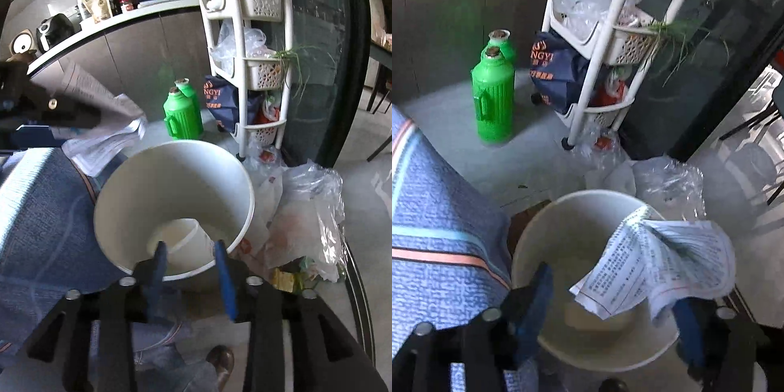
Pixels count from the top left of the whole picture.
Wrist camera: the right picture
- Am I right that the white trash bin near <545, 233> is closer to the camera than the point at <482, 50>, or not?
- Yep
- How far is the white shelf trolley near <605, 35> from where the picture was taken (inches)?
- That's 20.1 inches.
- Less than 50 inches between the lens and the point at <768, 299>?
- Yep
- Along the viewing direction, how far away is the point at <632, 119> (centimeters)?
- Somewhere near 88.5 centimeters.
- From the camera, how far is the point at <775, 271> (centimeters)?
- Estimated at 90.6 centimeters.
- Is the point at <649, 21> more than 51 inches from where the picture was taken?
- Nope
